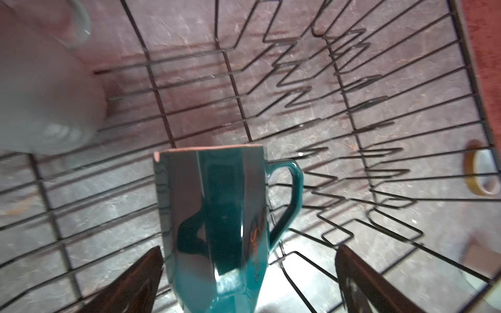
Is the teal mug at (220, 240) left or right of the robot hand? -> Left.
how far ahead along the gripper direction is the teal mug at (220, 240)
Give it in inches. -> Around 0.4in.
